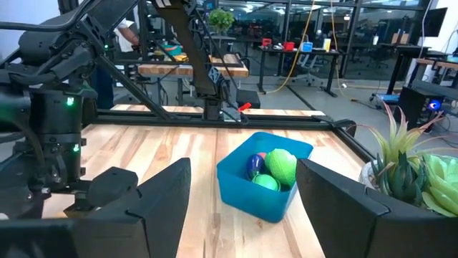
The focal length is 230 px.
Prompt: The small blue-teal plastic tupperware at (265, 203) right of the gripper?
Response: yes

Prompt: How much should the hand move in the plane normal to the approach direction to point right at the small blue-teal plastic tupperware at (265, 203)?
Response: right: 44 mm, down: 173 mm

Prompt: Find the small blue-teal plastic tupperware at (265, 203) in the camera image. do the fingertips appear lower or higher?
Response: higher

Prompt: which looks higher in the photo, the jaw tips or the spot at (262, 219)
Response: the jaw tips

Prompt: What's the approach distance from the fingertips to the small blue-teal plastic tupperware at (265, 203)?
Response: roughly 189 mm

